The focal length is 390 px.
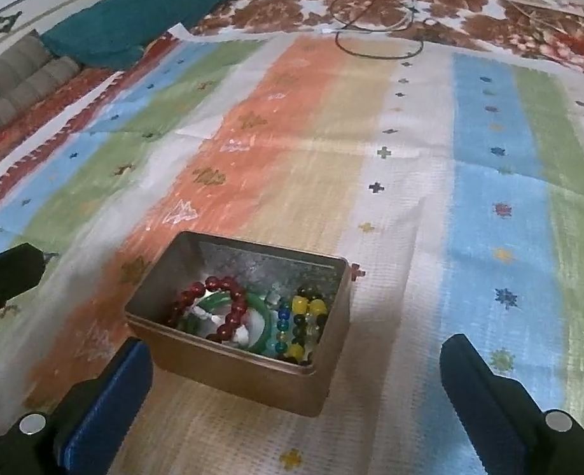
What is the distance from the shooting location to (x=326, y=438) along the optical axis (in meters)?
0.239

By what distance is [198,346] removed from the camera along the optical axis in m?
0.235

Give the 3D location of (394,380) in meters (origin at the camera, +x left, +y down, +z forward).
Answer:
(-0.071, 0.100, 0.255)

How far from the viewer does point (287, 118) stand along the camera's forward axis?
53.5cm

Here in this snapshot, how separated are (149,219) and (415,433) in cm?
33.4

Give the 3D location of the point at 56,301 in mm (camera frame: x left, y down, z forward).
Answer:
(237, 64, 340)

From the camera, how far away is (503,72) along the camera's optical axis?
60.7 centimetres

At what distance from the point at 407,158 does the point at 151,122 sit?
396 mm

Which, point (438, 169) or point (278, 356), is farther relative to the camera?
point (438, 169)

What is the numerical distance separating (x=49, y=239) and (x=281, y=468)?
1.234 ft

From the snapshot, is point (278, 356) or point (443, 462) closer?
point (443, 462)

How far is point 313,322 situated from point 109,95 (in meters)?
0.655

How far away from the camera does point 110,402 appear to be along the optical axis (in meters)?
0.085

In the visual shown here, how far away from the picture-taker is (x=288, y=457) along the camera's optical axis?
0.231 m

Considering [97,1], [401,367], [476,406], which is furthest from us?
[97,1]

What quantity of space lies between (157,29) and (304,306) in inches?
33.20

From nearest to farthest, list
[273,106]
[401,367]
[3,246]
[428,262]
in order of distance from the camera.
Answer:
[401,367] < [428,262] < [3,246] < [273,106]

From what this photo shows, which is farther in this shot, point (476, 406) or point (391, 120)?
point (391, 120)

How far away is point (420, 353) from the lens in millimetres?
273

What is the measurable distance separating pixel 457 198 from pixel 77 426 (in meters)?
0.396

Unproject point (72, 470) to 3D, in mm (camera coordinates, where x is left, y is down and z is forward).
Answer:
(48, 50, 64)

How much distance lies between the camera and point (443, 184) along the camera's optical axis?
401 millimetres

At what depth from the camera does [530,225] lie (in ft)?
1.171
